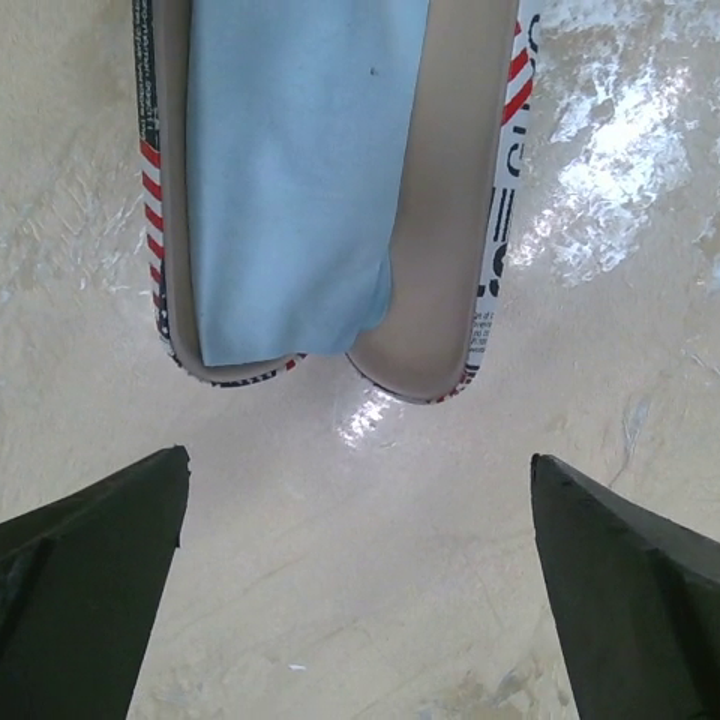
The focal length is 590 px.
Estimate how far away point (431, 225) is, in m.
0.185
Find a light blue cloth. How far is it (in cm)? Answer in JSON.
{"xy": [300, 86], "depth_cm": 16.2}
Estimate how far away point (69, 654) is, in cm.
9.1
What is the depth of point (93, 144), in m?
0.196
